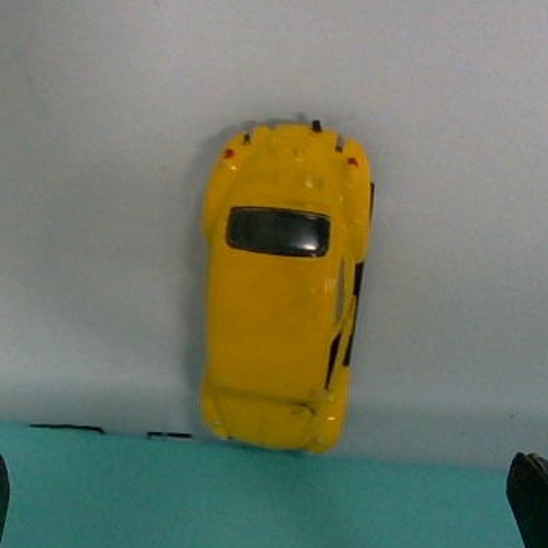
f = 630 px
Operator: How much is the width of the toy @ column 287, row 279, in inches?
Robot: approx. 1.7 inches
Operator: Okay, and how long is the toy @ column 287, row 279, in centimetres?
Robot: approx. 9.6 centimetres
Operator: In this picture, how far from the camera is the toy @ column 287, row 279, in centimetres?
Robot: approx. 15.9 centimetres
